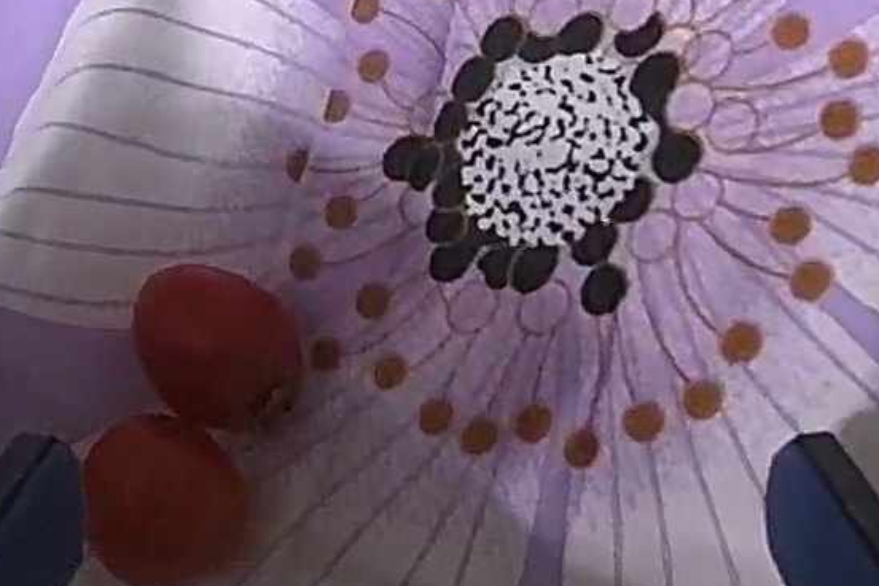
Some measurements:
Query: To move the small red fruit at (217, 347) toward the middle of the image, do I slide it left or right?
Result: right
Query: Which way, right or left, should you tell someone standing in front of the camera and facing it to turn so the small red fruit at (217, 347) is straight ahead?
Result: right
